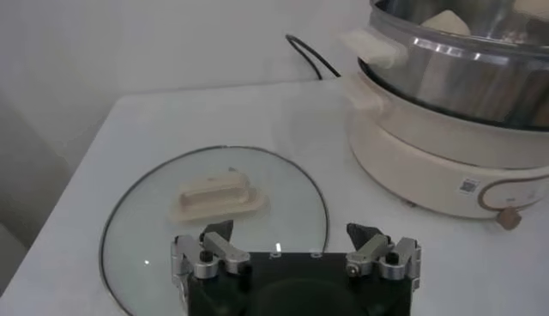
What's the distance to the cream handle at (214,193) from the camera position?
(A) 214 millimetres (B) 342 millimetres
B
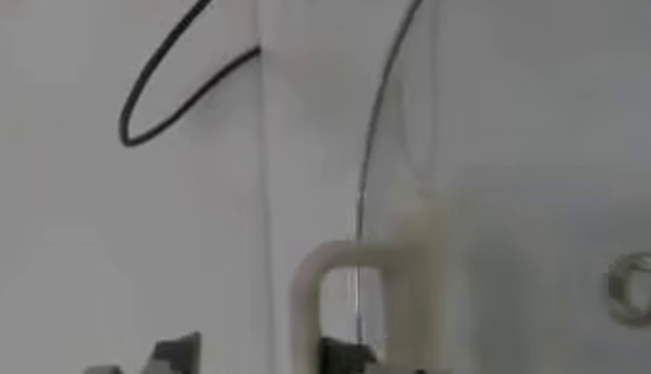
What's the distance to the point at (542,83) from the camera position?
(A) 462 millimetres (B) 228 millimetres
B
